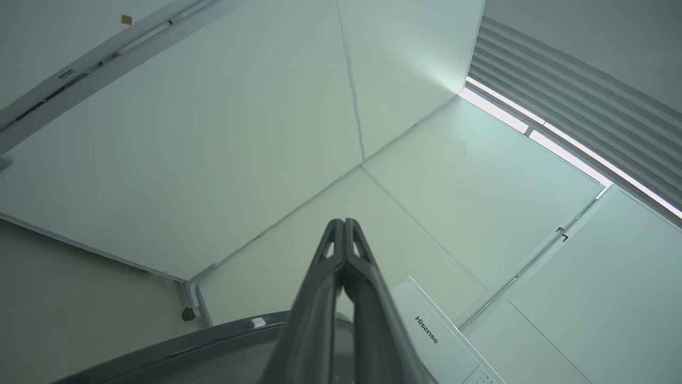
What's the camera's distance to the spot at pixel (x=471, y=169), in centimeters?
102.0 cm
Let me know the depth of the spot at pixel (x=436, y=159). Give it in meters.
1.062 m
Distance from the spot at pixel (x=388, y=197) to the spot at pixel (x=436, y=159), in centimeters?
25.8 cm
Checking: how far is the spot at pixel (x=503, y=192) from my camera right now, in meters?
0.958 m
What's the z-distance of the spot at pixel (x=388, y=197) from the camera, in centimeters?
101.2 cm
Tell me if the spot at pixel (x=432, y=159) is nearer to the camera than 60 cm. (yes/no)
no
